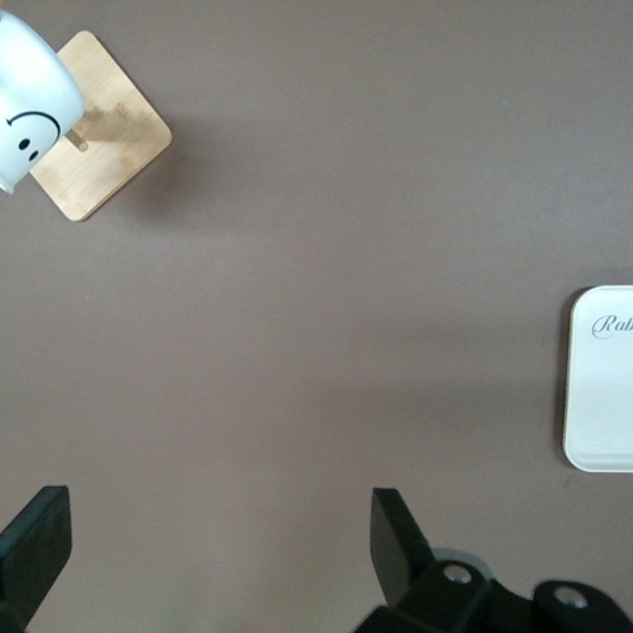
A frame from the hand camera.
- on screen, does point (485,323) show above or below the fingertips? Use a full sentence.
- In the frame, point (485,323) is above the fingertips.
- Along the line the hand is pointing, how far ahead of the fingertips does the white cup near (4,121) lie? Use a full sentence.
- Projected onto the approach axis, the distance from the fingertips to the white cup near (4,121) comes to 17.9 cm.
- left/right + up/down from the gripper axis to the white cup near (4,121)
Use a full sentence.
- In the gripper's own frame, pointing the fingers straight at the white cup near (4,121) calls for a shift of 15.1 cm left and 17.6 cm up.
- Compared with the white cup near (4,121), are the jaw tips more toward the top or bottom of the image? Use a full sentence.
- The jaw tips are closer to the bottom edge than the white cup near (4,121).
